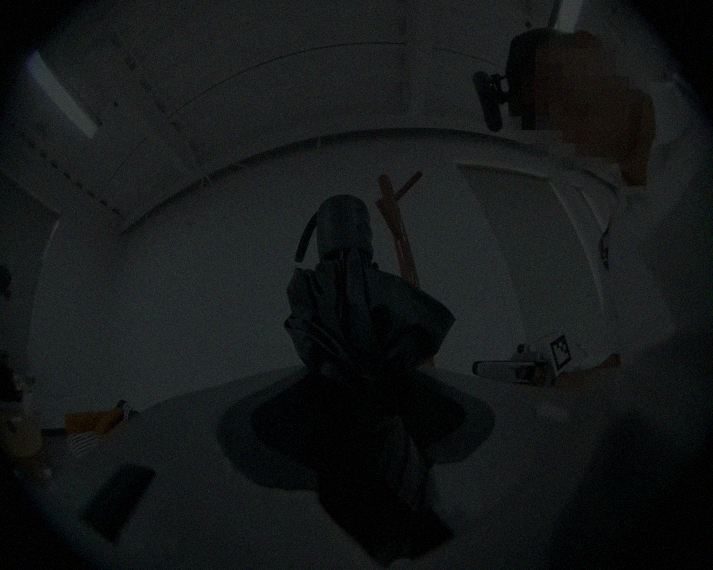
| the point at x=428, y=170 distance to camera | 0.99 metres |
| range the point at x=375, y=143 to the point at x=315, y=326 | 1.56 metres |
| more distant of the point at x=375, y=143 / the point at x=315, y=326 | the point at x=375, y=143 |
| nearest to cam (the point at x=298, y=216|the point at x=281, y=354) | the point at x=281, y=354 |
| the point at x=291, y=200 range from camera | 1.01 metres |
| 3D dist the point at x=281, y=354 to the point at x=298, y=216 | 0.79 metres |
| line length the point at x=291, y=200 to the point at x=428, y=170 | 0.95 metres |
